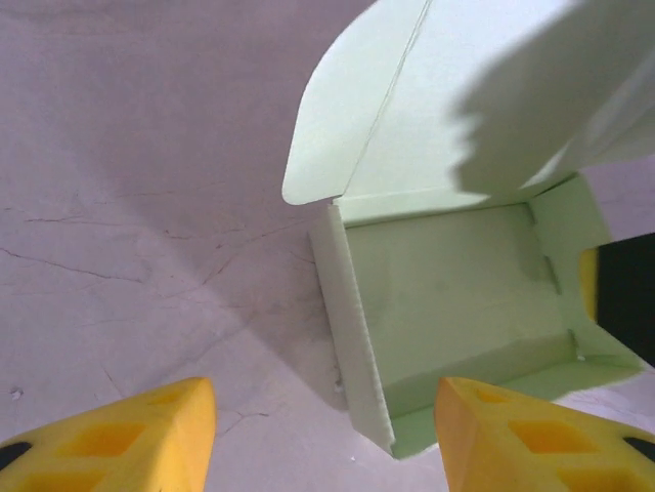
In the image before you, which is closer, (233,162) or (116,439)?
(116,439)

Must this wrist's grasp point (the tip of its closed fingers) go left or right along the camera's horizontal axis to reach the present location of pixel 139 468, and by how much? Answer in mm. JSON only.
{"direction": "left", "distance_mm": 27}

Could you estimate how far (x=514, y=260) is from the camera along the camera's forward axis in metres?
0.242

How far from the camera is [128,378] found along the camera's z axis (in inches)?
6.79

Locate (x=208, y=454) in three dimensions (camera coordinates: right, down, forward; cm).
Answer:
(-2.5, 4.6, 8.8)

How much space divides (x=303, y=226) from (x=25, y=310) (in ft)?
0.423

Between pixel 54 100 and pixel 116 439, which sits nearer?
pixel 116 439

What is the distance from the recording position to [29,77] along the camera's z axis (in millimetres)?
190

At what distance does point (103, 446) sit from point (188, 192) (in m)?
0.144

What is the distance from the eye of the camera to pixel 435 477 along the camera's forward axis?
19.9 centimetres

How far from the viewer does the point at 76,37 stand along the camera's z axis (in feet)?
0.657

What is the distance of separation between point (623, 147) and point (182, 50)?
24.0 cm

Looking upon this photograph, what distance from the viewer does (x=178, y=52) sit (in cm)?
21.3

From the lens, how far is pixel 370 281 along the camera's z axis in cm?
21.3

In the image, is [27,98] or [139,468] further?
[27,98]

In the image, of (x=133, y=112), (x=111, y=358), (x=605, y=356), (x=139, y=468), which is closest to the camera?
(x=139, y=468)

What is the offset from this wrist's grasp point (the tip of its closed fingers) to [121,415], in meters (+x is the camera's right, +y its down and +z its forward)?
(-0.037, -0.005, -0.021)

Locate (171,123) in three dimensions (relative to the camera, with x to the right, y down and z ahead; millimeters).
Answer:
(-77, -63, 204)

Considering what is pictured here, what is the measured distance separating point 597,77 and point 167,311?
0.652 feet

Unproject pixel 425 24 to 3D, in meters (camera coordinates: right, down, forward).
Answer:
(0.026, -0.056, 0.101)

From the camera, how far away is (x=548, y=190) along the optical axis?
242 millimetres

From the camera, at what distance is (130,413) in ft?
0.236

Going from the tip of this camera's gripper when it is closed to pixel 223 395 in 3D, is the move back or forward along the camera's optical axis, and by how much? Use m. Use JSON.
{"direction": "forward", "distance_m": 0.088}

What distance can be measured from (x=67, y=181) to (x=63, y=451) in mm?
157

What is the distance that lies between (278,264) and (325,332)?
41mm

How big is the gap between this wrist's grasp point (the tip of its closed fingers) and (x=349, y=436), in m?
0.114

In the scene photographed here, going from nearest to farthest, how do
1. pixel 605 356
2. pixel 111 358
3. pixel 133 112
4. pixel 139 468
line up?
pixel 139 468 < pixel 111 358 < pixel 133 112 < pixel 605 356
